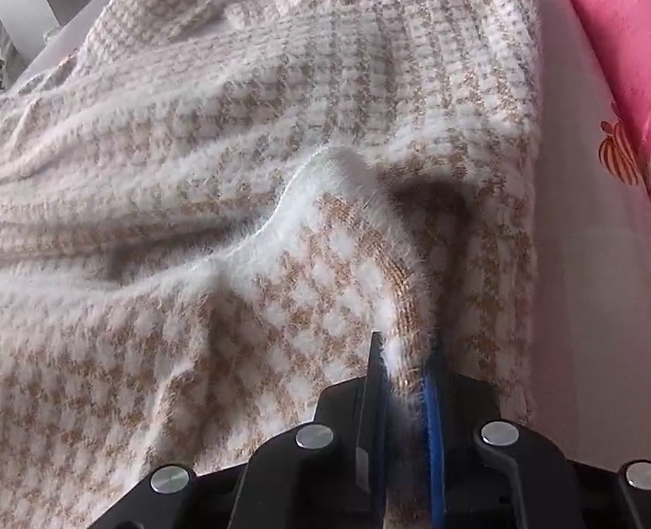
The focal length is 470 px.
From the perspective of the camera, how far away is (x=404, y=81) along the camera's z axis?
21.4cm

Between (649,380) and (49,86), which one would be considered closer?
(649,380)

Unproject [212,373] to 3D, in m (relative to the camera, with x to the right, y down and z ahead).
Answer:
(-0.038, 0.036, 0.149)

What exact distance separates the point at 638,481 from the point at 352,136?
0.171m

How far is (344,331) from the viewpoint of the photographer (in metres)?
0.129

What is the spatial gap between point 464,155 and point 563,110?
0.266 feet

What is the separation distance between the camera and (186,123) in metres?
0.213

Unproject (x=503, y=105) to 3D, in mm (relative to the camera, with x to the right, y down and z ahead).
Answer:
(74, -67, 181)

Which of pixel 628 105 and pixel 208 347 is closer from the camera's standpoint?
pixel 208 347

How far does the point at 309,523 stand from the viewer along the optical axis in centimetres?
7.0

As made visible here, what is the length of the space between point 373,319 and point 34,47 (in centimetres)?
186.8

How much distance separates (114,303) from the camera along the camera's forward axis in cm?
16.7

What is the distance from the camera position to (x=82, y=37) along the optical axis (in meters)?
0.461

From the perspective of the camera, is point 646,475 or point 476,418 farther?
point 476,418

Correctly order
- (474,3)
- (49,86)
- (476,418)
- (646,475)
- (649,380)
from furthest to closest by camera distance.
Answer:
(49,86)
(474,3)
(649,380)
(476,418)
(646,475)

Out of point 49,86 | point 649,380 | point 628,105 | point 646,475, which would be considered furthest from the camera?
point 49,86

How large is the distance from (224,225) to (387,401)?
110 mm

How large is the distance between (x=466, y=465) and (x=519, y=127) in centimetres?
13.8

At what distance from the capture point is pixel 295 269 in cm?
13.8

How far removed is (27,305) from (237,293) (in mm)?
117

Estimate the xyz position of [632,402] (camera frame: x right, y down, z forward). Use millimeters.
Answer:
(97, 47, 125)

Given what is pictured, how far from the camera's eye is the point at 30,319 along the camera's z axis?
17.9 centimetres

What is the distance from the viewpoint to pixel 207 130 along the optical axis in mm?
213
